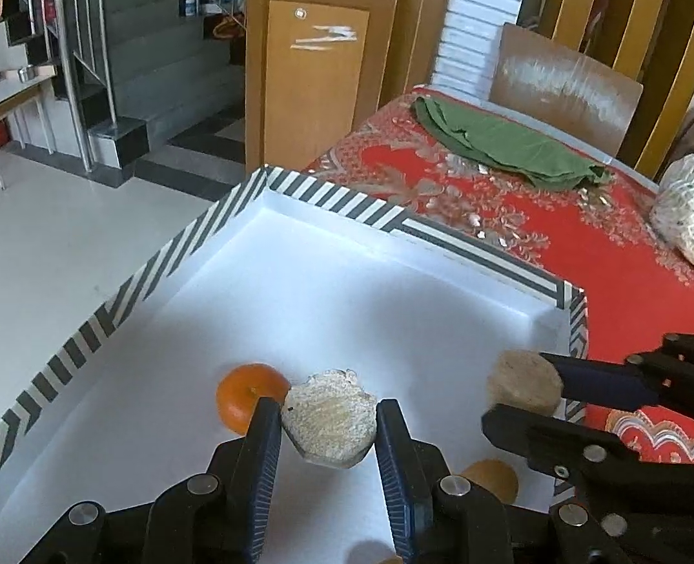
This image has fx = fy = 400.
<question>I'd like to know which is nearer the camera: pixel x=438, y=372 or pixel x=29, y=261. Reply in plain English.</question>
<answer>Pixel x=438, y=372, I think.</answer>
<question>I'd like to know which is nearer the camera: pixel x=396, y=249 or pixel x=624, y=235. Reply in plain English.</question>
<answer>Pixel x=396, y=249, I think.</answer>
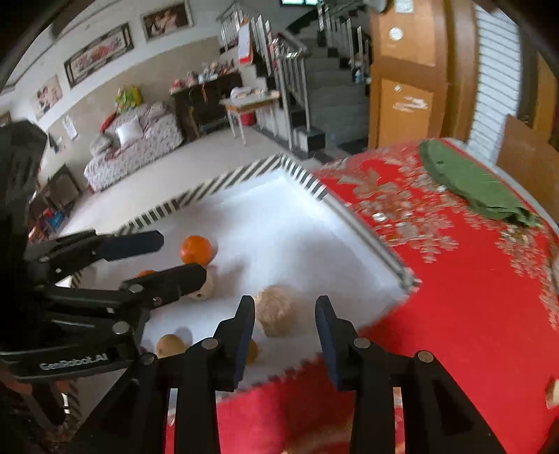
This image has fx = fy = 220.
<question>I'd like to know which is nearer the camera: pixel x=262, y=95 or pixel x=374, y=294. Reply in plain English.</question>
<answer>Pixel x=374, y=294, I think.</answer>
<question>I'd like to know which is nearer the camera: pixel x=104, y=212 or pixel x=403, y=179. Reply in plain English.</question>
<answer>Pixel x=403, y=179, I think.</answer>
